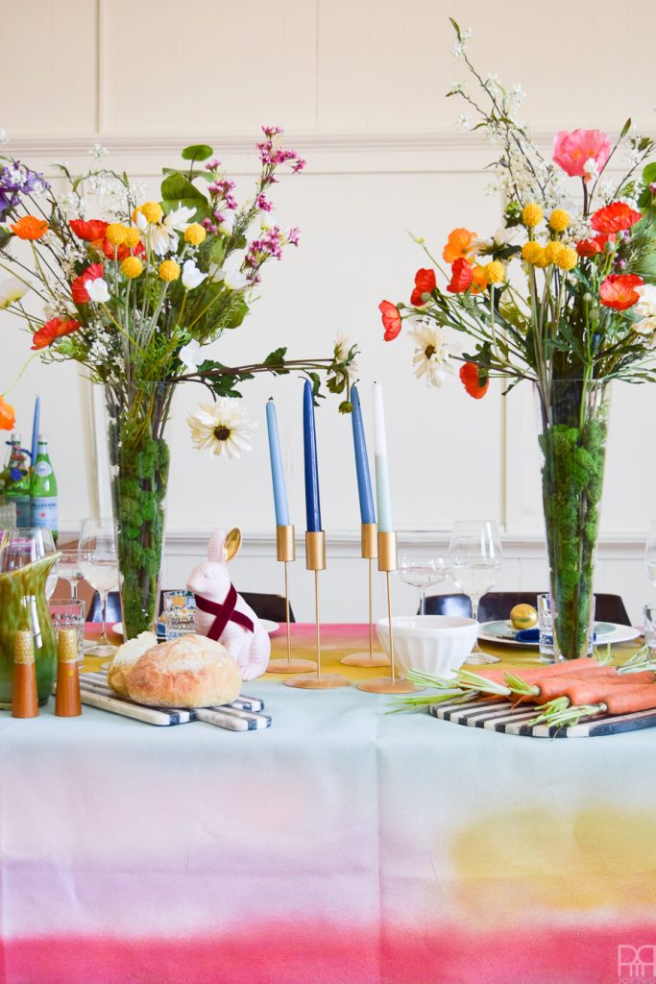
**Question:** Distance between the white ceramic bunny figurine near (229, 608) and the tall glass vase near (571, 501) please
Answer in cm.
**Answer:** Around 55.8 cm.

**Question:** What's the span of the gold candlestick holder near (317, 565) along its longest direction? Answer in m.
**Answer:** About 0.233 m.

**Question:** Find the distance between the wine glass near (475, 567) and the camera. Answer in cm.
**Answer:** 255.6 cm, roughly.

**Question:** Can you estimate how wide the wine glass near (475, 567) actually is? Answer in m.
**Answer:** It's about 0.083 m across.

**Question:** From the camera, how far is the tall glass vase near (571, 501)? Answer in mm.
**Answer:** About 2451 mm from the camera.

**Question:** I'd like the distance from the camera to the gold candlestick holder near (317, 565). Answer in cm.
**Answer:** 233.7 cm or so.

